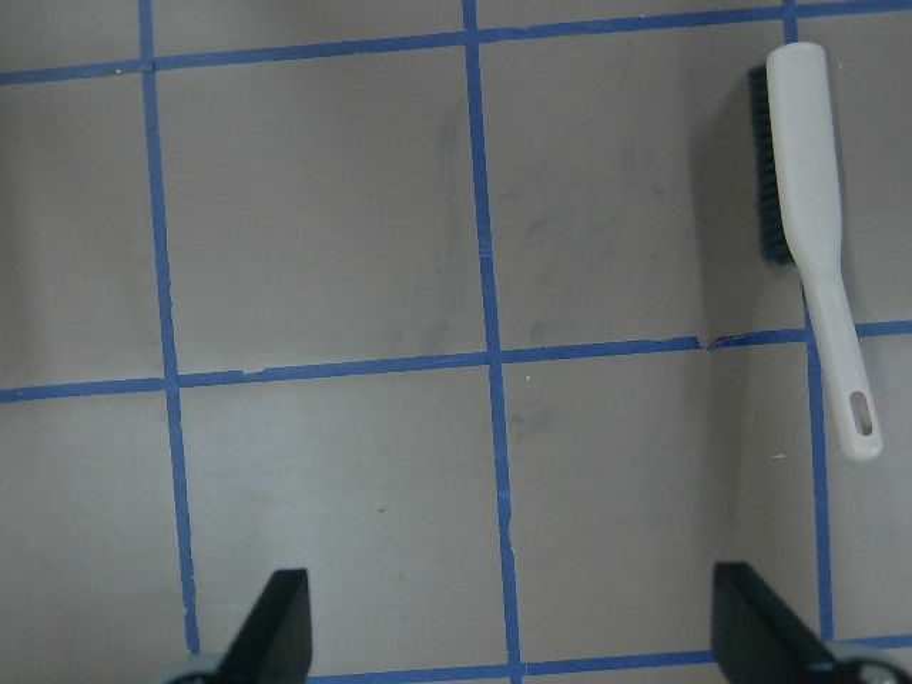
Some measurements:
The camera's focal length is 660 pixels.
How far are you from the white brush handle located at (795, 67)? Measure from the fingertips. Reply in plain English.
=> The white brush handle located at (795, 67) sits 43.1 cm from the gripper's fingertips.
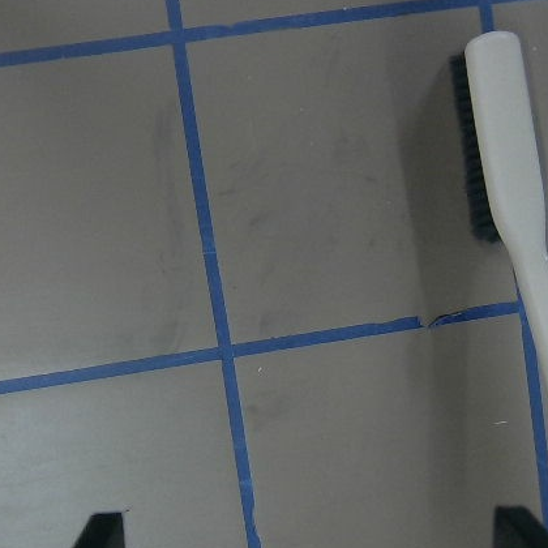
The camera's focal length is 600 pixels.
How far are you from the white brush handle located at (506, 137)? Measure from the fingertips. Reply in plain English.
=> The white brush handle located at (506, 137) sits 35.3 cm from the gripper's fingertips.
